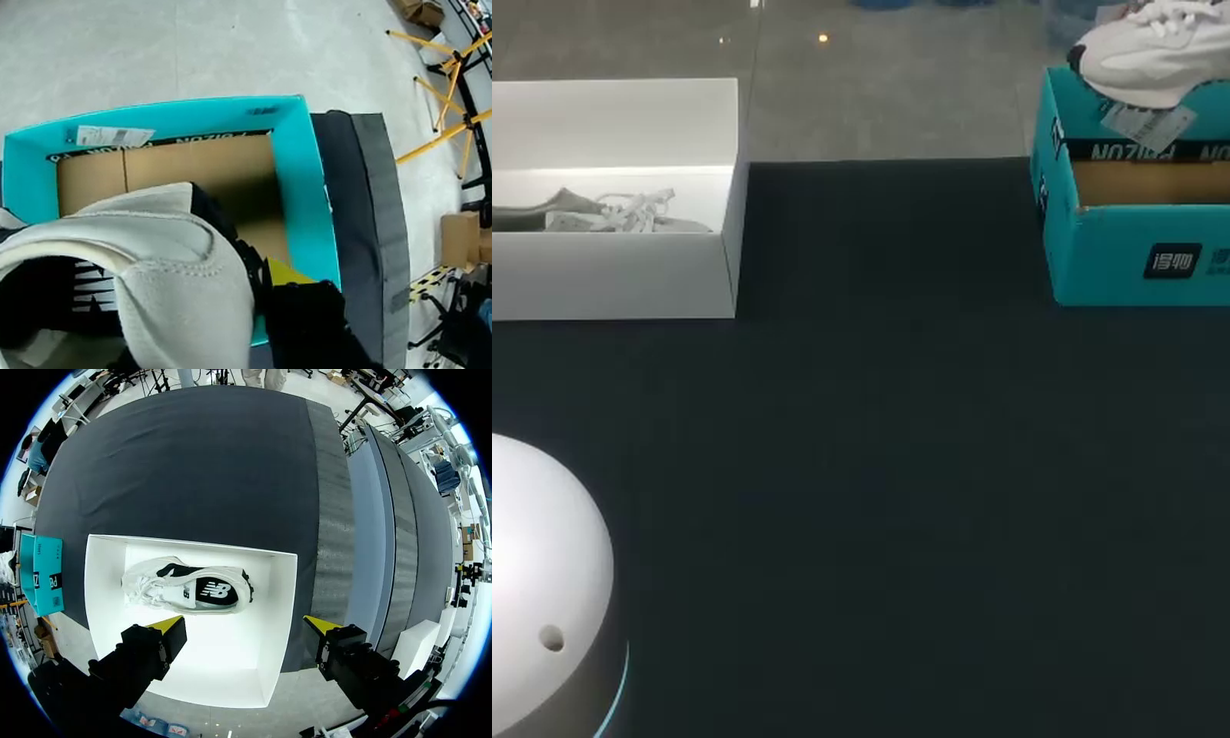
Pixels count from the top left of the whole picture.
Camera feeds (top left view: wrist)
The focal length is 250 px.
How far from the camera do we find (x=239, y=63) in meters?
1.281

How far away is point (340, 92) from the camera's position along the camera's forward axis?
1.385 m

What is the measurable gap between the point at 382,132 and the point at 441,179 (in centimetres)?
155.8

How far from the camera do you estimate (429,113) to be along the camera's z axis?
1.549 meters

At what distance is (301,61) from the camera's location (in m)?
1.363

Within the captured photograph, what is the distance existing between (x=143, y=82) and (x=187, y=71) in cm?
25.4

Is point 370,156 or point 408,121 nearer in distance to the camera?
point 370,156

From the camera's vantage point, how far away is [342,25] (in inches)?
59.27

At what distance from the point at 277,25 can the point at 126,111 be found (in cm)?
153.4

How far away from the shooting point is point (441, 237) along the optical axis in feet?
4.644

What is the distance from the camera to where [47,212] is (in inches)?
11.70

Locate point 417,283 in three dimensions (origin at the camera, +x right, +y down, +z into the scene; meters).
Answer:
(1.204, 0.726, 1.326)

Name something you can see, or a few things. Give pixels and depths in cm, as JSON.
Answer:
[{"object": "open teal shoebox", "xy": [309, 197], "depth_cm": 30.7}]

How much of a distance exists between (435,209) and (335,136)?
158.5 centimetres

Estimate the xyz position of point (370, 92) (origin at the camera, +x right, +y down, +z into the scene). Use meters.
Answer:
(0.851, -0.609, 1.435)

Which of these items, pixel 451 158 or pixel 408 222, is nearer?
pixel 408 222

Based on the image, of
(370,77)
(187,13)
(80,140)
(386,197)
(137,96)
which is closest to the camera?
(80,140)

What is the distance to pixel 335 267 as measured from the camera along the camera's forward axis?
0.859ft
